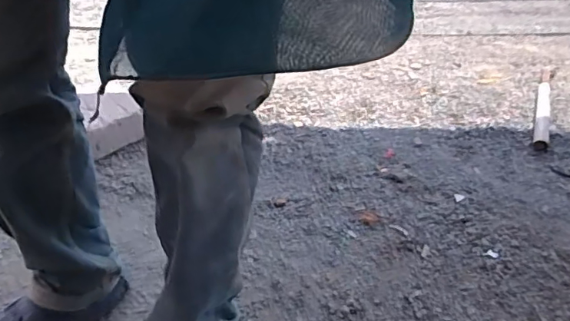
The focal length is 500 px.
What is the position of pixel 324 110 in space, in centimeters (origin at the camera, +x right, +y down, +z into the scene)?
(10.4, -13.1, 133.2)

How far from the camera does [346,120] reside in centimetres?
129.5

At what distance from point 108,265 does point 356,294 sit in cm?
38.1

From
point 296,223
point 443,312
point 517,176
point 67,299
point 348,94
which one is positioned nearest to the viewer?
point 67,299

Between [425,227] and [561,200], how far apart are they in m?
0.327

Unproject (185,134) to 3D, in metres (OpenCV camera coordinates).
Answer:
(-0.093, -0.025, 0.471)

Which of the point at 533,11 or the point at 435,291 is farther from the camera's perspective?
the point at 533,11

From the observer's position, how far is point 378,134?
4.055 ft

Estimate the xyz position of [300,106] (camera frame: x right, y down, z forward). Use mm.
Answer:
(42, -144, 1337)

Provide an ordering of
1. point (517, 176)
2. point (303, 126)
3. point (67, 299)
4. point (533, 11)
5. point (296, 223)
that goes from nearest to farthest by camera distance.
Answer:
point (67, 299)
point (296, 223)
point (517, 176)
point (303, 126)
point (533, 11)

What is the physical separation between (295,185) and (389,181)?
0.196 m

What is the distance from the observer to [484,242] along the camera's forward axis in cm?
91.4

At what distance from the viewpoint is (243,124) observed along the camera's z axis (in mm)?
528

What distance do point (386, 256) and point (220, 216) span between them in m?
0.443

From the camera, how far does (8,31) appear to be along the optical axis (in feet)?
1.529

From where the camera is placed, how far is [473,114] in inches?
52.09

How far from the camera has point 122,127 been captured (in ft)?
3.586

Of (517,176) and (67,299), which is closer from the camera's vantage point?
(67,299)

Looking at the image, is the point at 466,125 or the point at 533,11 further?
the point at 533,11

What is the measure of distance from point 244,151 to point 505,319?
522 millimetres

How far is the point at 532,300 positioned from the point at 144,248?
2.147 ft

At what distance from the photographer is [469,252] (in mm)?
897

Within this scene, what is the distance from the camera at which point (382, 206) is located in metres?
0.987
